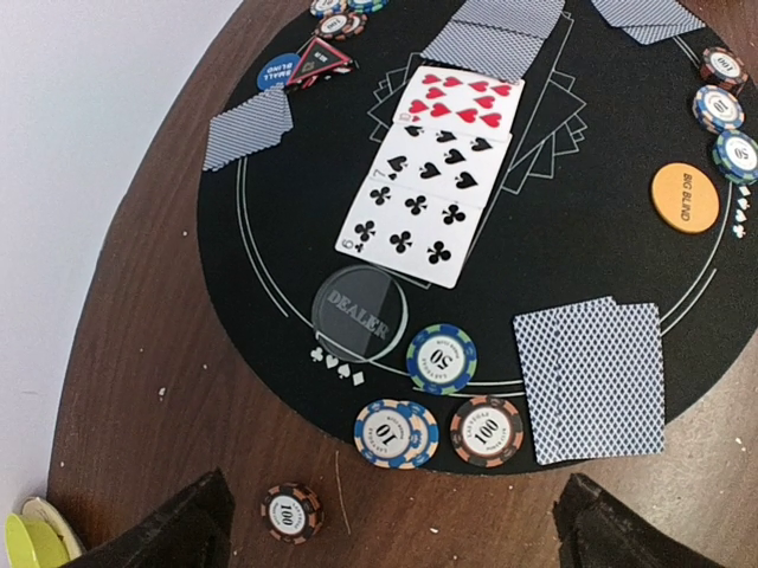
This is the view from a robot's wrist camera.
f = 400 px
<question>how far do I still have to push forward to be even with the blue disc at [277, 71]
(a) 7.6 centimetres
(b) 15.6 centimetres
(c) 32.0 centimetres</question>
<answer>(c) 32.0 centimetres</answer>
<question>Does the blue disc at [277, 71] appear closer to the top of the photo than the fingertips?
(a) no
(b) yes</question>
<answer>(b) yes</answer>
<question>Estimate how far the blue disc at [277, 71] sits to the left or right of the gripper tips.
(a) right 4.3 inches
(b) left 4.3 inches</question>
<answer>(b) left 4.3 inches</answer>
